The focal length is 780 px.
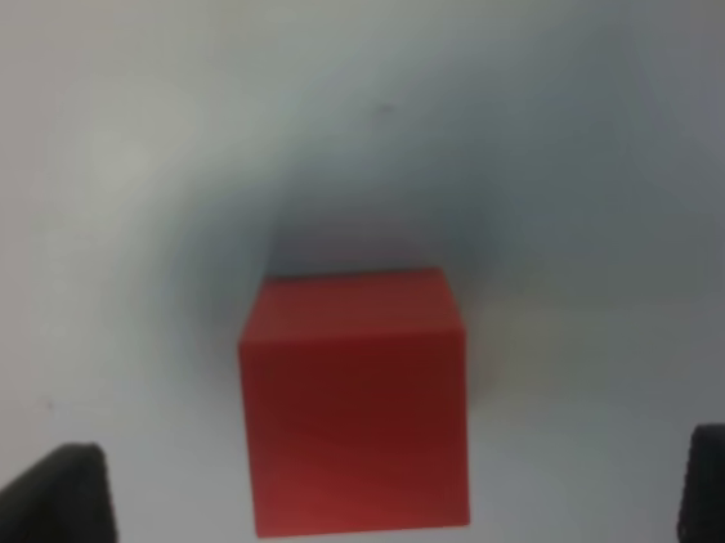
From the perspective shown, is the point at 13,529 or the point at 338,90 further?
the point at 338,90

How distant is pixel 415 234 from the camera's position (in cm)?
17.1

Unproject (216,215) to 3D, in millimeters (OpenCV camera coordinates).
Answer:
(-31, -12, 169)

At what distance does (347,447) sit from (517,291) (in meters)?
0.06

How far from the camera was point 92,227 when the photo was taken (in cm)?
16.9

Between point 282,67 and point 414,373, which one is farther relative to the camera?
point 282,67

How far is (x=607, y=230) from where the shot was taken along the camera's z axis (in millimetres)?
171

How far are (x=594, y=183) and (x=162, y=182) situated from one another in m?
0.09

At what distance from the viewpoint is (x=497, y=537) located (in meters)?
0.19

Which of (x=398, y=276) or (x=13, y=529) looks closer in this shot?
(x=13, y=529)

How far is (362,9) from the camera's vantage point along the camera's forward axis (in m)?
0.16

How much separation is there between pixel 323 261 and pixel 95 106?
57 mm

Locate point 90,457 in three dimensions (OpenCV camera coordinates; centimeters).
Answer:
(-3.8, 2.6, 11.2)

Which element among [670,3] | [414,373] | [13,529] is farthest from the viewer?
[670,3]

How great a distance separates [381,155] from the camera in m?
0.17

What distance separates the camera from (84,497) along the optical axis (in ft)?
0.36

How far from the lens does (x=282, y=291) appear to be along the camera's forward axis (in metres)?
0.16

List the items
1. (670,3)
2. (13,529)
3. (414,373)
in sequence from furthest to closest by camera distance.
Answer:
1. (670,3)
2. (414,373)
3. (13,529)

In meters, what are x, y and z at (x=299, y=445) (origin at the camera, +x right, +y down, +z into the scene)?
(-0.011, 0.031, 0.138)

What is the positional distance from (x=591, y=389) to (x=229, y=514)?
0.09 meters

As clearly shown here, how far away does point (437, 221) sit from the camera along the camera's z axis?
17.0 cm

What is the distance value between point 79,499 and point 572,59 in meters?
0.12

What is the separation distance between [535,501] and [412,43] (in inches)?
4.27
